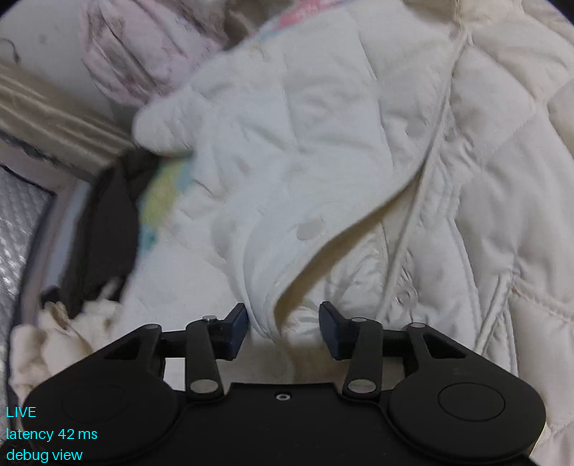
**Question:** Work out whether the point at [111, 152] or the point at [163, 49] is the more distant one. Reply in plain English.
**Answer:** The point at [111, 152] sits farther back.

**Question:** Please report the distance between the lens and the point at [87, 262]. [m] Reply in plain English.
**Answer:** About 0.409m.

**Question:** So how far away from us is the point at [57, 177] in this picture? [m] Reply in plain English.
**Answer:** 0.939m or so.

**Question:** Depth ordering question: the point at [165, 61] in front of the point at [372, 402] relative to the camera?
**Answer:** no

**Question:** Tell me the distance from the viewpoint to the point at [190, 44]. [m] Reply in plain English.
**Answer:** It's 0.520m away.

